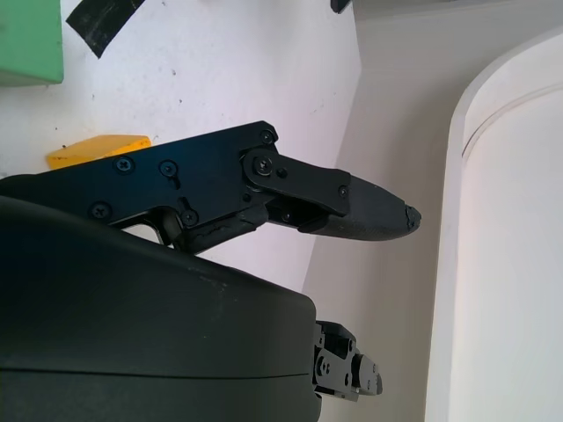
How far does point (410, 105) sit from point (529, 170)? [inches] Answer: About 12in apart.
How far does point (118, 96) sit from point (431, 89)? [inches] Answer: About 31in apart.
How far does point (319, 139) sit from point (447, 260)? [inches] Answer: About 13in apart.
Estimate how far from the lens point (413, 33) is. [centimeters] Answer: Approximately 97cm.
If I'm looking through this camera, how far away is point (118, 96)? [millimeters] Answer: 263mm, roughly.
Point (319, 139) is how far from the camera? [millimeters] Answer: That's 678mm.
